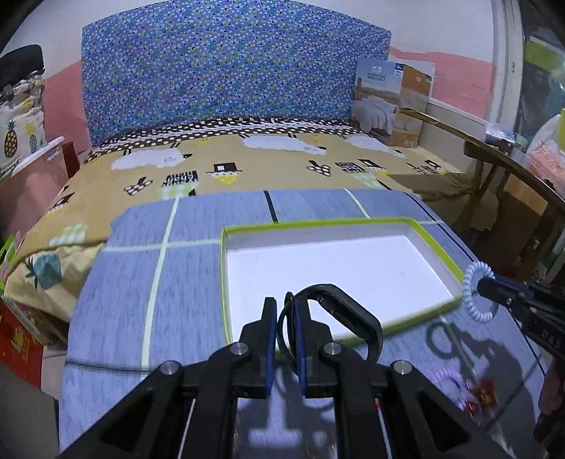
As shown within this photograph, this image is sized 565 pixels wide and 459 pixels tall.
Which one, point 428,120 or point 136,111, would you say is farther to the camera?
point 136,111

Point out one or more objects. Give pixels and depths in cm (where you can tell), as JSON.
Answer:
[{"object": "green tray", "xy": [441, 254], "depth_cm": 25.6}, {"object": "black bracelet", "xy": [346, 316]}]

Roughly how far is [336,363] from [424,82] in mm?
1511

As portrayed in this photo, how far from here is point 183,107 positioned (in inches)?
41.82

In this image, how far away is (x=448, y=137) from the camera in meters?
1.022

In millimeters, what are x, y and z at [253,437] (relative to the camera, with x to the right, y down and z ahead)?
(-22, 149, 113)

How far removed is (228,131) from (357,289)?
3.430 ft

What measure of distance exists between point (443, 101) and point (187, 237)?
1.575 metres

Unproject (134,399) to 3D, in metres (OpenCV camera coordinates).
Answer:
(-0.044, 0.049, 0.042)

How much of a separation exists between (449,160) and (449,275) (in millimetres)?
1228

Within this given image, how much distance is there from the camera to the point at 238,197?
1.241 feet

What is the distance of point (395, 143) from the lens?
1149 mm

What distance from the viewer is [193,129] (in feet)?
3.464

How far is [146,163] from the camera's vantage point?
0.691m

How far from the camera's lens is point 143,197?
0.488 m

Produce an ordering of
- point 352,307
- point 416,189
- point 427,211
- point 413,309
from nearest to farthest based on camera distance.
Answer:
1. point 352,307
2. point 413,309
3. point 427,211
4. point 416,189

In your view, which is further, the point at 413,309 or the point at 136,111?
the point at 136,111

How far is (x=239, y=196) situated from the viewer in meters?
0.381
